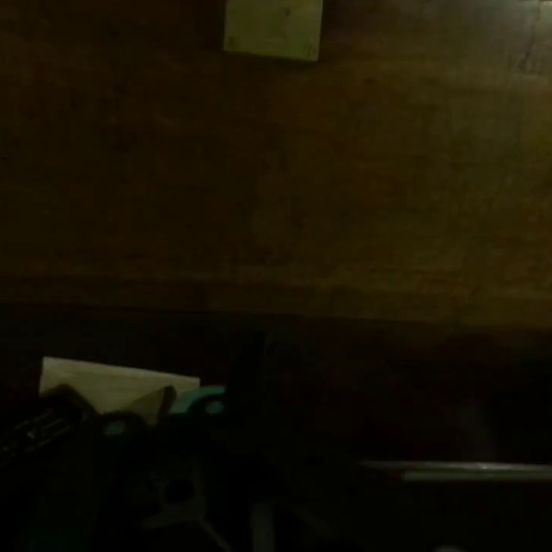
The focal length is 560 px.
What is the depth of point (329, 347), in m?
0.631
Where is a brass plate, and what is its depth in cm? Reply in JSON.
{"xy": [273, 29], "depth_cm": 47.1}
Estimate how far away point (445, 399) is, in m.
0.680
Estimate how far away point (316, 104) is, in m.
0.503
